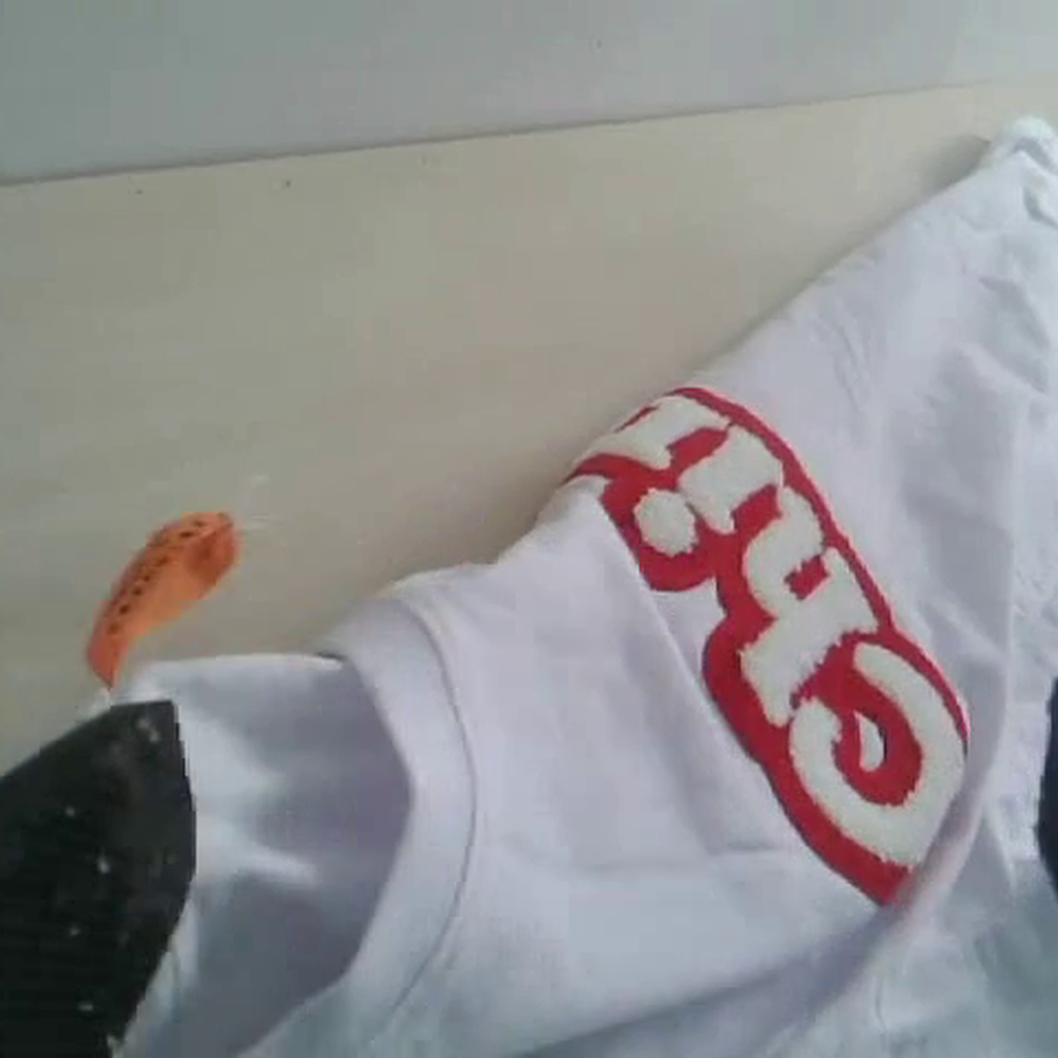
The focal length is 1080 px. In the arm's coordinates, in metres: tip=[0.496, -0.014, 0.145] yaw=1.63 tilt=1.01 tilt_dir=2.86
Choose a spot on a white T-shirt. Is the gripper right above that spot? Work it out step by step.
White T-shirt: pixel (671, 781)
Where the gripper would land: (302, 947)
Error right in the picture ~ 0.086 m
Error up in the picture ~ 0.045 m
Picture right, in the arm's axes = (cos(yaw), sin(yaw)) = (cos(1.63), sin(1.63)) = (-0.059, 0.998)
Picture up, in the arm's axes = (-sin(yaw), cos(yaw)) = (-0.998, -0.059)
Move = error right * picture right + error up * picture up = 0.086 * (-0.059, 0.998) + 0.045 * (-0.998, -0.059) = (-0.050, 0.083) m
New position = tip + move = (0.496, -0.014) + (-0.050, 0.083) = (0.446, 0.069) m
Distance to move = sqrt((-0.050)**2 + 0.083**2) = 0.097 m
Lined up (within 0.02 m)? 0.097 >= 0.02, so no
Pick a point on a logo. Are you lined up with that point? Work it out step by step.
Logo: pixel (851, 721)
Where the gripper would land: (302, 947)
Error right in the picture ~ 0.147 m
Error up in the picture ~ 0.071 m
Picture right, in the arm's axes = (cos(yaw), sin(yaw)) = (cos(1.63), sin(1.63)) = (-0.059, 0.998)
Picture up, in the arm's axes = (-sin(yaw), cos(yaw)) = (-0.998, -0.059)
Move = error right * picture right + error up * picture up = 0.147 * (-0.059, 0.998) + 0.071 * (-0.998, -0.059) = (-0.080, 0.143) m
New position = tip + move = (0.496, -0.014) + (-0.080, 0.143) = (0.416, 0.129) m
Distance to move = sqrt((-0.080)**2 + 0.143**2) = 0.164 m
Lined up (within 0.02 m)? 0.164 >= 0.02, so no
